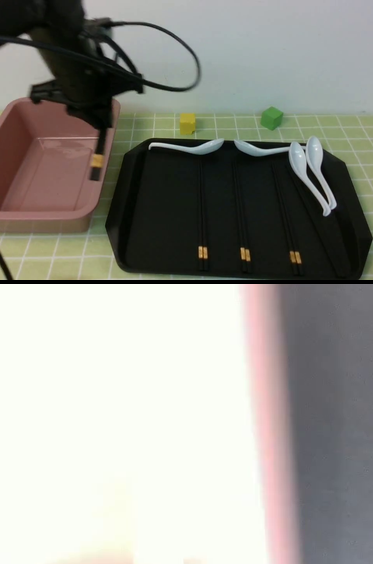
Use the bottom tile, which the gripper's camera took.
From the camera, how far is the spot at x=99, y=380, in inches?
11.6 in
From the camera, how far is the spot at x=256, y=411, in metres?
0.298 m
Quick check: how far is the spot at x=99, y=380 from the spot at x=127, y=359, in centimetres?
1.5 cm
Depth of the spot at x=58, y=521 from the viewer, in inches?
11.7 in
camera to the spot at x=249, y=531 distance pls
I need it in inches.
11.9 in
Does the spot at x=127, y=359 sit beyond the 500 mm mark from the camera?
no
